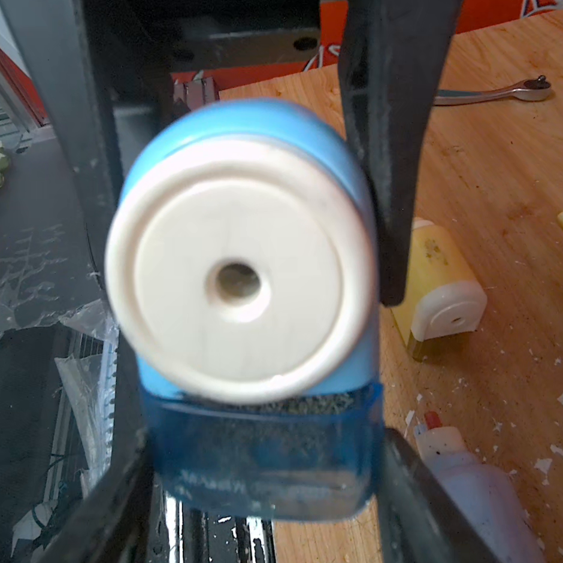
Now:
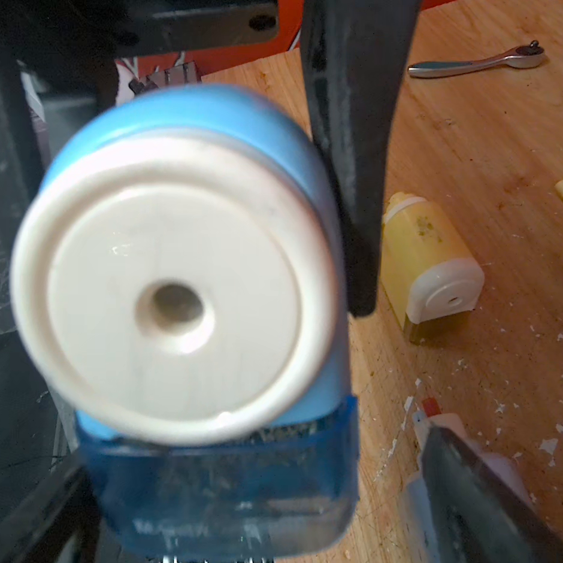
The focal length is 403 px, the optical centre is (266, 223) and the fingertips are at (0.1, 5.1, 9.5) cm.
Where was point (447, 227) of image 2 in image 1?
[452, 250]
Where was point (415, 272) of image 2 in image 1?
[422, 292]
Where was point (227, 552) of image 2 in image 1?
[258, 512]
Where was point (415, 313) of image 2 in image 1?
[420, 331]
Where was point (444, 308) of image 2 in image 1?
[447, 328]
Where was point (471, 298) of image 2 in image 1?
[474, 319]
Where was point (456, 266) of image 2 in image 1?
[460, 288]
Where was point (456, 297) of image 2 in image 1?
[459, 317]
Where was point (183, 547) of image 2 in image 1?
[221, 501]
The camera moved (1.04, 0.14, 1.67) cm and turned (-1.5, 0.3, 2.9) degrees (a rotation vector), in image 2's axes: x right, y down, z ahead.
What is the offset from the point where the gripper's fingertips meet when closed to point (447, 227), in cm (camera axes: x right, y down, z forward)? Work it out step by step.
In image 1: (452, 250)
Lens distortion: small
Without the rotation = (452, 250) rotated by (1.5, -0.3, -2.9) degrees = (450, 230)
Parallax in x = 450 - 447 = 3 px, too small to triangulate
Depth ≈ 26.9 cm
Right of the camera = (x - centre x) · depth / focal length = (447 - 266) · 26.9 / 403 = 12.1 cm
Down from the camera = (y - centre y) · depth / focal length = (227 - 223) · 26.9 / 403 = 0.3 cm
Offset = (right, down, depth) - fingertips = (12.1, 0.3, 26.9) - (0.1, 5.1, 9.5) = (12.0, -4.8, 17.4) cm
Between the fingers? no
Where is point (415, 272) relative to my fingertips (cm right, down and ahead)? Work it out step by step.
In image 1: (422, 292)
Lens distortion: small
Without the rotation = (422, 292) rotated by (1.5, -0.3, -2.9) degrees = (422, 273)
Parallax in x = 422 - 415 = 7 px, too small to triangulate
Depth ≈ 26.4 cm
Right of the camera ≈ 9.8 cm
Down from the camera ≈ 3.0 cm
Offset = (right, down, depth) - fingertips = (9.8, 3.0, 26.4) - (0.1, 5.1, 9.5) = (9.7, -2.1, 16.9) cm
Between the fingers? no
